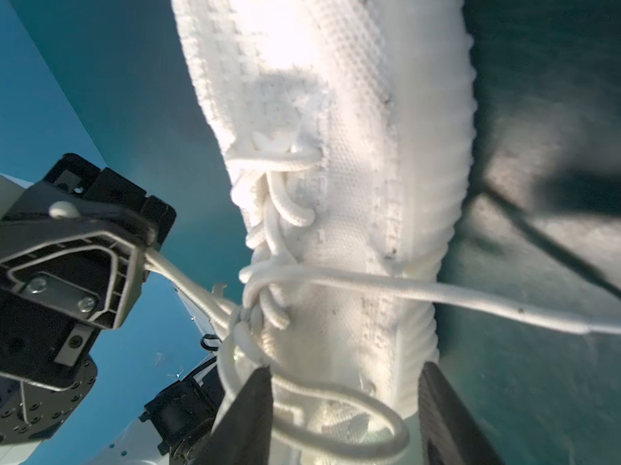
how do i move the hand so it points straight at the crossed lacing, left/right and up/down
Answer in m. Roughly is fine. 0.02 to the left; 0.05 up
How far must the jaws travel forward to reach the level of the crossed lacing? Answer in m. Roughly is fine. Number only. 0.03
To aim straight at the shoe, how far up or down in the gripper frame should the gripper travel? Answer in m. Roughly is fine. 0.09 up
